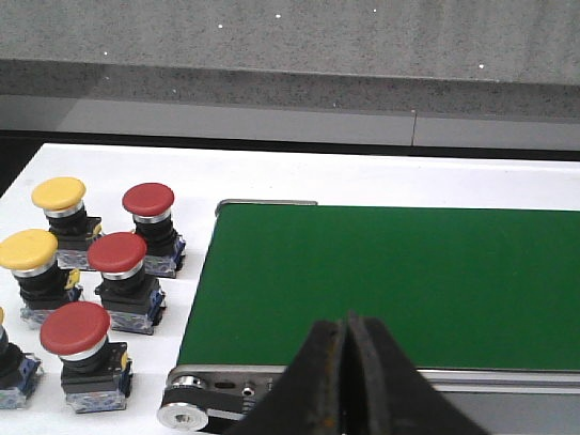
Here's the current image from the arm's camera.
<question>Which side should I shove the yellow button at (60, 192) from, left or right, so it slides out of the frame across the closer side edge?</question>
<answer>right</answer>
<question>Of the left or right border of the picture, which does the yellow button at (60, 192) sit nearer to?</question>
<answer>left</answer>
